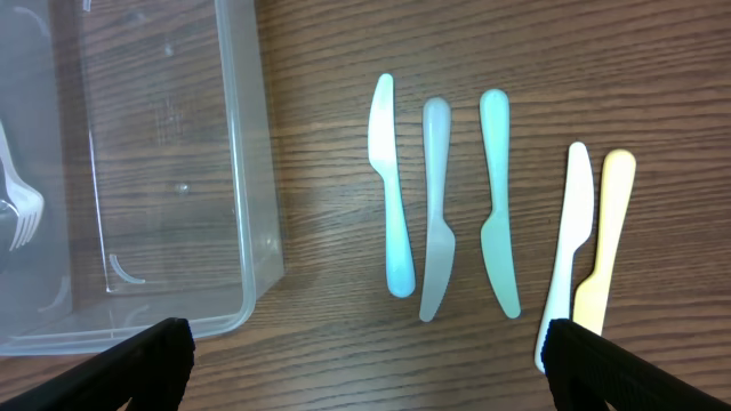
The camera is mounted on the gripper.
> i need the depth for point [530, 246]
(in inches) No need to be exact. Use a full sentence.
The estimated depth of point [530, 246] from the camera is 11 in.
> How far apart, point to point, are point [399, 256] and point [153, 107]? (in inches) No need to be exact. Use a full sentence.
From point [399, 256] to point [153, 107] it is 10 in.
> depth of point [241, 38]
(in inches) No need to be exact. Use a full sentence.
Point [241, 38] has a depth from the camera of 10 in.
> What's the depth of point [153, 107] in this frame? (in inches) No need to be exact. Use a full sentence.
Point [153, 107] sits 13 in from the camera.
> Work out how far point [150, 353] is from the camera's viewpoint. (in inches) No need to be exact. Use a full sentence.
The range from the camera to point [150, 353] is 3 in.
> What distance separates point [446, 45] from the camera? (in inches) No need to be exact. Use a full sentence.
The camera depth at point [446, 45] is 12 in.
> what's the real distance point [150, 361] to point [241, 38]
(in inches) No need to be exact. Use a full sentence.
Going straight from point [150, 361] to point [241, 38] covers 10 in.
